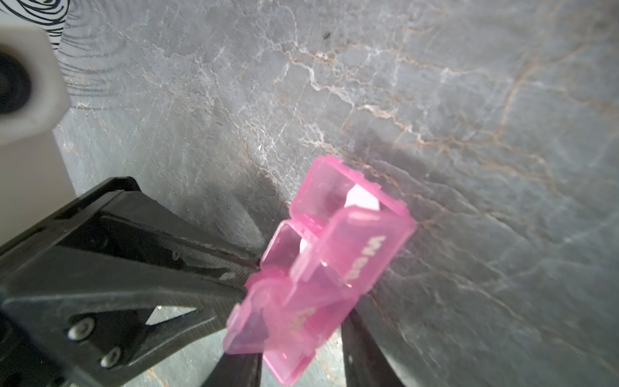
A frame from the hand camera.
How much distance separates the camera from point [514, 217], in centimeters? It's roughly 7.6 cm from the lens.
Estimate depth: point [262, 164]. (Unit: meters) 0.126 m.
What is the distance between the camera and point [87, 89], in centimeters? Point [87, 89] sits about 24.4 cm away.
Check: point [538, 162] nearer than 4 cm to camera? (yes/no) No.
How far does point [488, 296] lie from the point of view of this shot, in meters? Looks like 0.080 m.
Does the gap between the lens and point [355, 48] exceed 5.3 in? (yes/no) No.
